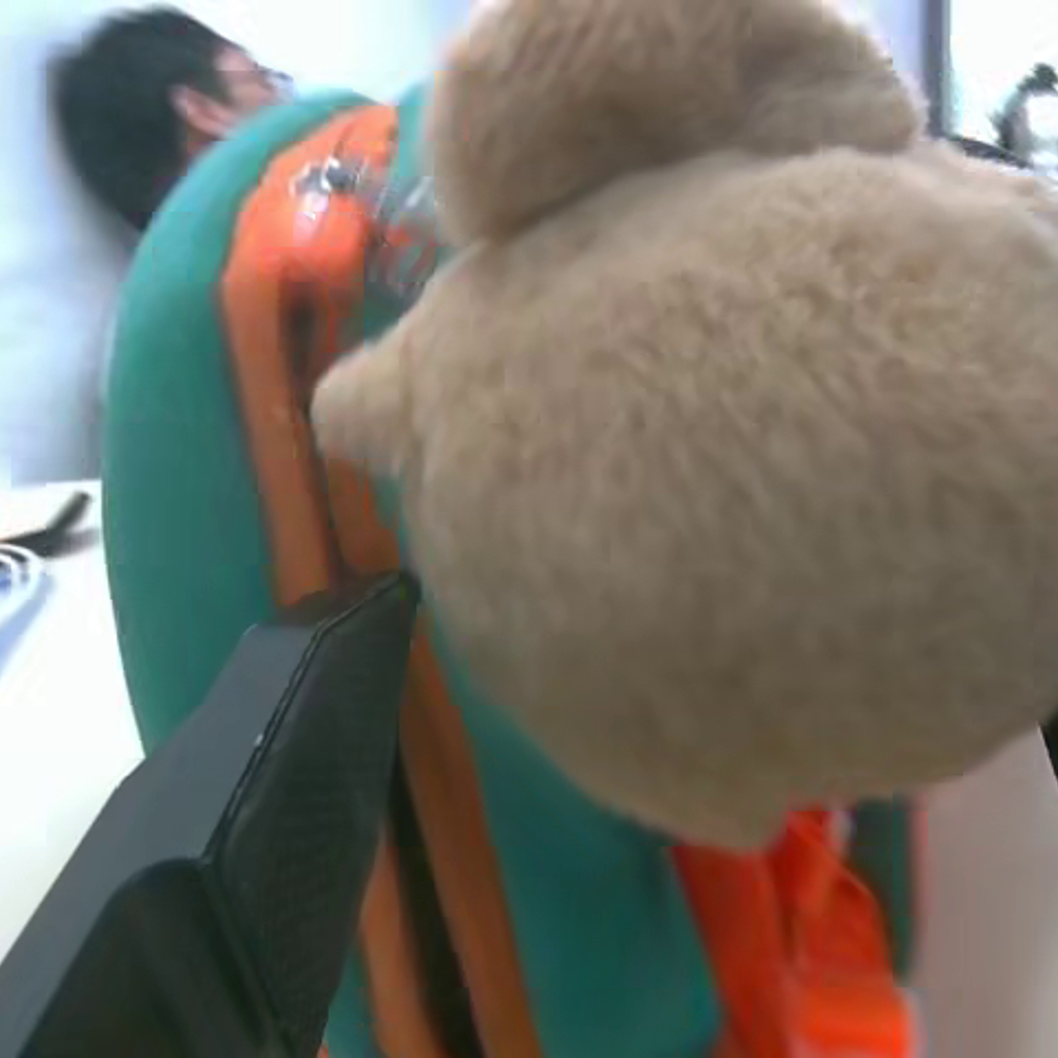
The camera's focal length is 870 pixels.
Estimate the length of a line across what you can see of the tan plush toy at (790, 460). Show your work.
Actual span ≈ 7.8 cm
Edges: (448, 63), (1023, 729)
Span in the image = √((1023 − 448)² + (729 − 63)²) = 880 px
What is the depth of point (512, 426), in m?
0.074
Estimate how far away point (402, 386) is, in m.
0.086
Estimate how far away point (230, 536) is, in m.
0.111
